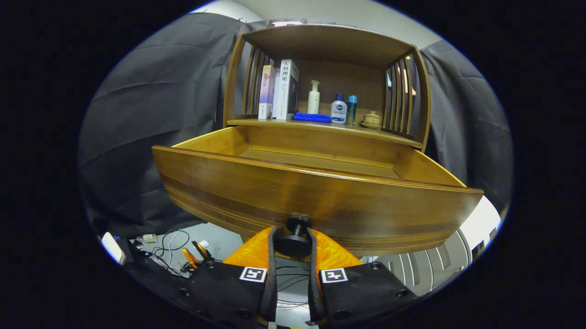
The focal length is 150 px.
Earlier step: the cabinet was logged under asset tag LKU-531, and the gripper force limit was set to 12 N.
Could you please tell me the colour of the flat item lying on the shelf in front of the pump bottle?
Bright blue.
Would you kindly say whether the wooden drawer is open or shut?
The wooden drawer is open.
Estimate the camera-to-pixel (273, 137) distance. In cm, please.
around 45.8 cm
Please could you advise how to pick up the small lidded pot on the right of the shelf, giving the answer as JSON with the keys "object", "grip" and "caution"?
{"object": "small lidded pot", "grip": "hold gently around the body", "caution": "keep it level so the lid does not slide off"}
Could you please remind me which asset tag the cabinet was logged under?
The cabinet was logged under asset tag LKU-531.
